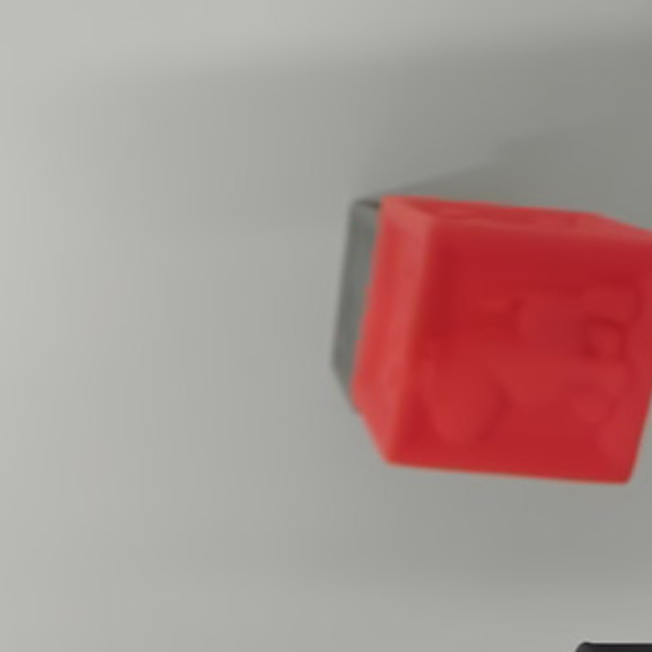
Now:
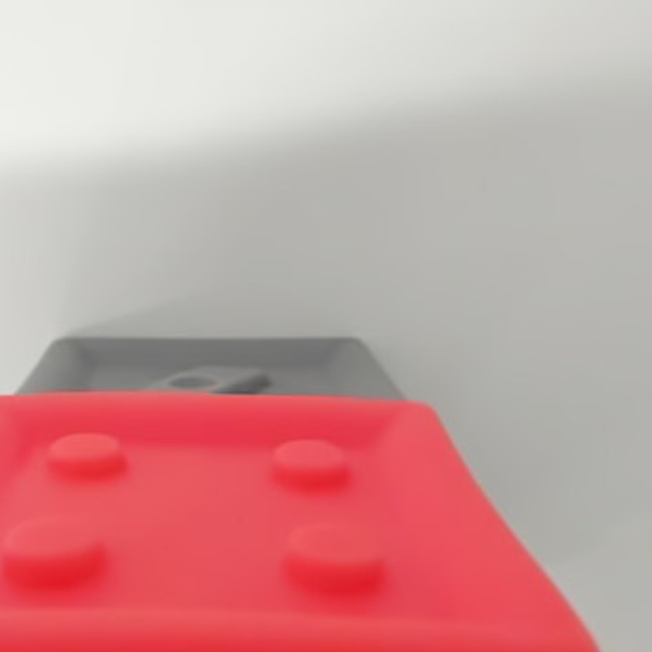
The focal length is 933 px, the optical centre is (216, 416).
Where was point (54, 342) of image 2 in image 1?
[354, 202]
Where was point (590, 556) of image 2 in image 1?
hidden
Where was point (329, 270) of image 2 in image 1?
[509, 172]
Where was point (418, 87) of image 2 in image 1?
[569, 73]
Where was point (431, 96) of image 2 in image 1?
[576, 79]
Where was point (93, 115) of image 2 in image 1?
[392, 76]
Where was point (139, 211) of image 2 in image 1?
[409, 131]
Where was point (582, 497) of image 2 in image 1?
hidden
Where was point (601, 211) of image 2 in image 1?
out of view
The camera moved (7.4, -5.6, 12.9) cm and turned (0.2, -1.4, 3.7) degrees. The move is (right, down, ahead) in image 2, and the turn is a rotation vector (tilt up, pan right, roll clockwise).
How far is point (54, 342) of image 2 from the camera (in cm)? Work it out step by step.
Match in image 1: (354, 202)
Lens distortion: small
Without the rotation = (354, 202) rotated by (-0.2, 1.4, -3.7) degrees = (363, 195)
Disparity in x = 363 − 54 = 309 px
Pixels from centre = 363 − 216 = 147 px
Depth = (focal length × move right − pixels from centre × move ahead) ÷ disparity = (933 × 7.4 − 147 × 12.9) ÷ 309 = (6904.2 − 1896.3) ÷ 309 = 5007.9 ÷ 309 = 16.2 cm
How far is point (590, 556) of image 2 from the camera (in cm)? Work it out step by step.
Match in image 1: hidden, so can't triangulate
Depth by eye ≈ 17.8 cm
